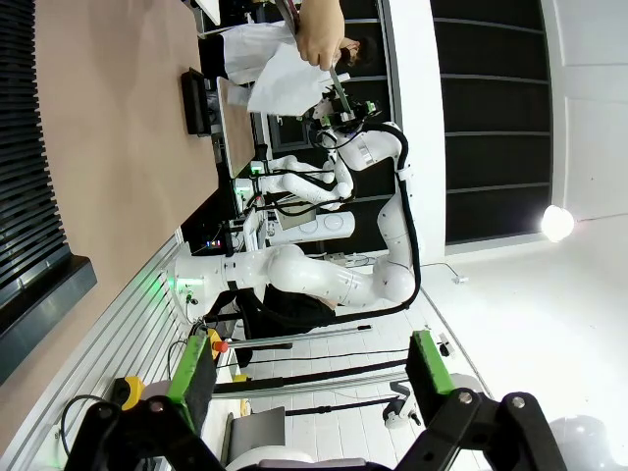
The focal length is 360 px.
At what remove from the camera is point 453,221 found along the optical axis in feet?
17.570

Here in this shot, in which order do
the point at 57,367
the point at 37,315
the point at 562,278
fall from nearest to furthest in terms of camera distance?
the point at 37,315
the point at 57,367
the point at 562,278

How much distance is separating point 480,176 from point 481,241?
1.088 metres

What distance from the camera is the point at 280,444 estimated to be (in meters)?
0.906

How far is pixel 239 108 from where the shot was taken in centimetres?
245.5

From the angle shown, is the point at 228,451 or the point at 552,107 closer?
the point at 228,451

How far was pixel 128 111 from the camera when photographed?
1.668 ft

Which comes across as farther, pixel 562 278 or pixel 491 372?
pixel 562 278

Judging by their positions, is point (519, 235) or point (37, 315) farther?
point (519, 235)

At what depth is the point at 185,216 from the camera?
771 millimetres

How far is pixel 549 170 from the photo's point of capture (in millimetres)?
5114

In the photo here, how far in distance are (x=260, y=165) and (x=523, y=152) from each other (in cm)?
448.2

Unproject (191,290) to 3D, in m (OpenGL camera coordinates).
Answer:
(-0.359, -0.148, -1.002)

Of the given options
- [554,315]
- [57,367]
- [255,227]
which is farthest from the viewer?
[554,315]

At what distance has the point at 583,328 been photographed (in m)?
3.220

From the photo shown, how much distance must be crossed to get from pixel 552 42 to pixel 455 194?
3.182m

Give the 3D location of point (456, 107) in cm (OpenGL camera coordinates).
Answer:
(211.7, 196.9, -470.3)

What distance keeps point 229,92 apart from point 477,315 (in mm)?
3605

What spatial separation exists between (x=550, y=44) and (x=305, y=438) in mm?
6451

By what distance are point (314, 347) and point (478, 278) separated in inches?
101.01

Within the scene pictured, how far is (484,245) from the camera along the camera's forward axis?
5.406 m

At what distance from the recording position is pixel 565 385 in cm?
259.6

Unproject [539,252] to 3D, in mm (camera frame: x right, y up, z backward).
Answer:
(3708, -193, -5020)
